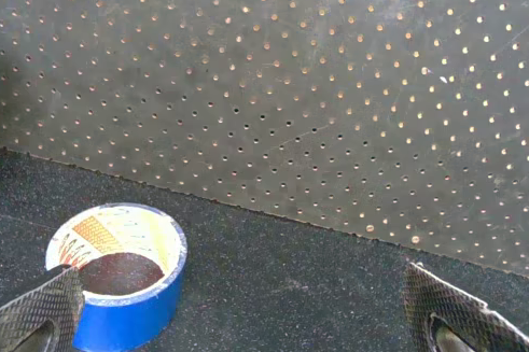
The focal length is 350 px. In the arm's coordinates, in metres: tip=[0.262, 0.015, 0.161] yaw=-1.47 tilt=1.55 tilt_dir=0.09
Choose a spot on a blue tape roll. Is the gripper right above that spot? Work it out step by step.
Blue tape roll: pixel (116, 271)
Going straight down, the gripper lands: below the picture
Offset right in the picture ≈ -0.068 m
Offset up in the picture ≈ 0.123 m
Picture right, in the arm's axes = (cos(yaw), sin(yaw)) = (cos(-1.47), sin(-1.47)) = (0.101, -0.995)
Picture up, in the arm's axes = (-sin(yaw), cos(yaw)) = (0.995, 0.101)
Move = offset right * picture right + offset up * picture up = -0.068 * (0.101, -0.995) + 0.123 * (0.995, 0.101) = (0.116, 0.080) m
Goal = tip + move = (0.262, 0.015) + (0.116, 0.080) = (0.378, 0.095) m
Length of the move = sqrt(0.116^2 + 0.080^2) = 0.141 m
Lined up (within 0.02 m)? 0.141 >= 0.02, so no
